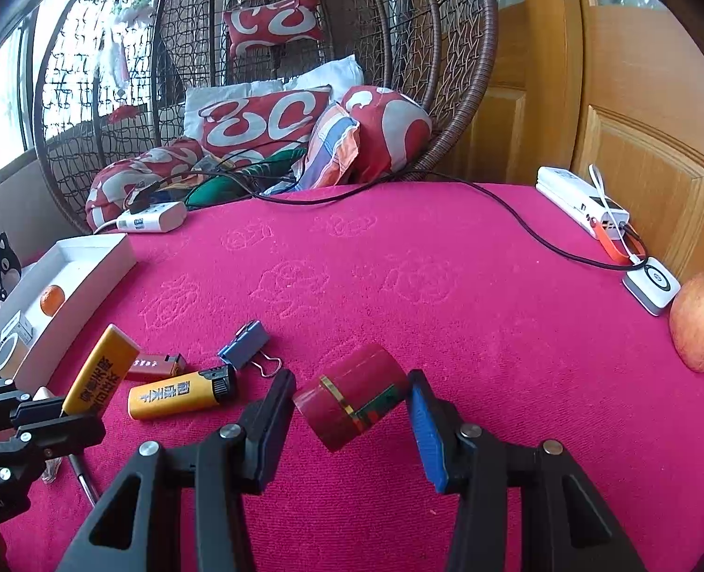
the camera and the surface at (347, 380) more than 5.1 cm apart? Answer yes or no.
yes
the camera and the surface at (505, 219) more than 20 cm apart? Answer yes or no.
yes
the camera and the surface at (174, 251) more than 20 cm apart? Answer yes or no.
yes
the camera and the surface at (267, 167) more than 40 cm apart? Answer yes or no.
yes
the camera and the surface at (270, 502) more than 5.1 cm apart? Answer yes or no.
yes
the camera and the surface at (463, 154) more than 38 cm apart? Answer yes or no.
yes
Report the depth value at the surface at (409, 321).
approx. 19.0 cm
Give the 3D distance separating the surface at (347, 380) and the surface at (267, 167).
approx. 56.9 cm
